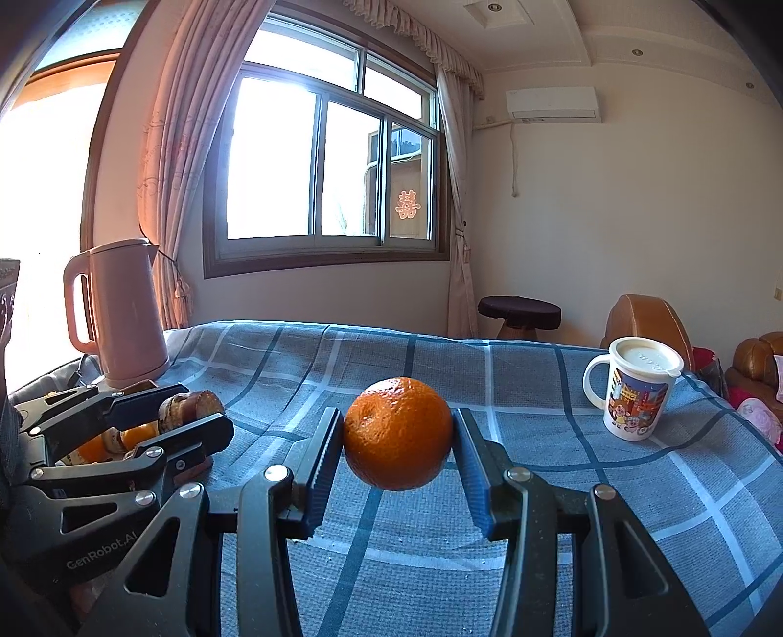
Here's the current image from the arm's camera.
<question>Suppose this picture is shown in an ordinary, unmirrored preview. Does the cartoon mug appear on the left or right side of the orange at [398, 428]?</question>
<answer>right</answer>
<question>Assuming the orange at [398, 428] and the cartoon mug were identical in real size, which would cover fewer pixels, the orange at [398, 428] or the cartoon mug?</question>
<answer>the cartoon mug</answer>
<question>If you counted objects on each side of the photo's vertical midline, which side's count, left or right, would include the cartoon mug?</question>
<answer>right</answer>
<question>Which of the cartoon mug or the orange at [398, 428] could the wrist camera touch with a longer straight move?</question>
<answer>the cartoon mug</answer>
